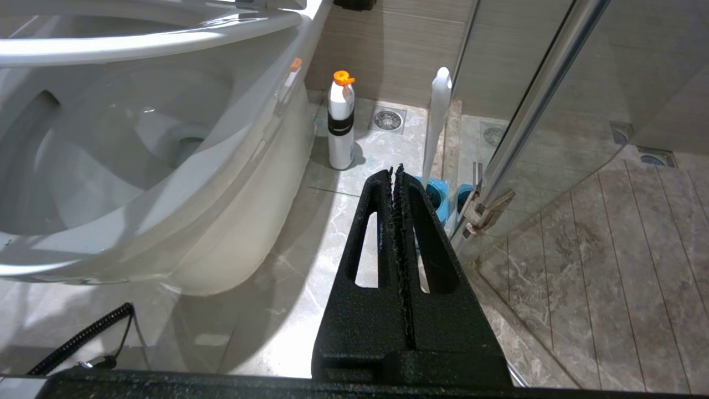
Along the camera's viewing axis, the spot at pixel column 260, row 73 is four hundred thirty-nine millimetres out.
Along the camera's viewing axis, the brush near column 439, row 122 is four hundred eighty-five millimetres out.
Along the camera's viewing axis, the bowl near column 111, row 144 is five hundred forty-eight millimetres out.
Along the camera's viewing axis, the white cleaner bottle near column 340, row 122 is seven hundred six millimetres out.
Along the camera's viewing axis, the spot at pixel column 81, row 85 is five hundred twenty-one millimetres out.
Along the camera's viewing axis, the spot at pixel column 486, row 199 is four hundred thirty millimetres out.
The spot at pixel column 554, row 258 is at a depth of six hundred ninety-eight millimetres.
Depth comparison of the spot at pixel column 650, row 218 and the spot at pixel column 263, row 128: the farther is the spot at pixel column 650, row 218.
